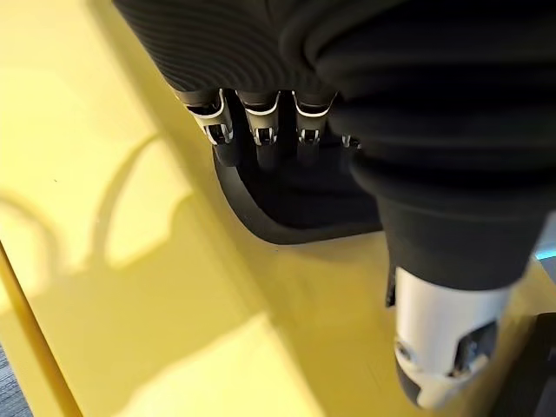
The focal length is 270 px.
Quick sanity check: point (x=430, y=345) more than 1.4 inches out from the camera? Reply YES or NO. YES
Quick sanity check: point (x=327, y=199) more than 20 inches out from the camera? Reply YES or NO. NO
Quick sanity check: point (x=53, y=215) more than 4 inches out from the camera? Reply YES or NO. YES
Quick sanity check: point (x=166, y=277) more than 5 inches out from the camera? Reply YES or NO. YES
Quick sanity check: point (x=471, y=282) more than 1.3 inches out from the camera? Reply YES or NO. YES
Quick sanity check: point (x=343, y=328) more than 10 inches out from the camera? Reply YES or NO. NO
